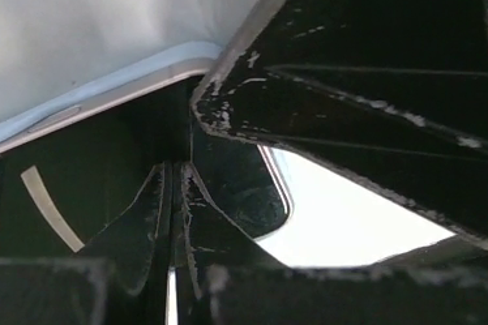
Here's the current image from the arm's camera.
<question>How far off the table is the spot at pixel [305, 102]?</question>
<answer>4.2 centimetres</answer>
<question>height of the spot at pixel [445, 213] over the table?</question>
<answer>6.5 centimetres</answer>
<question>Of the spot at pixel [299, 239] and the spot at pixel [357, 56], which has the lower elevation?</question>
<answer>the spot at pixel [299, 239]</answer>
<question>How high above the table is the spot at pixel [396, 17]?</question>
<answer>6.2 centimetres</answer>
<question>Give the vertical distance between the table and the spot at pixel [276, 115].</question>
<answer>3.7 centimetres</answer>
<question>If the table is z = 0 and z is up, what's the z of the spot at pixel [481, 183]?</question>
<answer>6.7 centimetres</answer>
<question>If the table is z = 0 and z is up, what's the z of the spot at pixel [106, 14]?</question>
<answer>0.0 centimetres</answer>
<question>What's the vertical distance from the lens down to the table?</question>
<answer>12.7 centimetres</answer>
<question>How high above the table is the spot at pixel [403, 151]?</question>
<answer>5.6 centimetres</answer>
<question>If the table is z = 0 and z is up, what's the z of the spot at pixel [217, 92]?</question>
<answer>2.7 centimetres</answer>
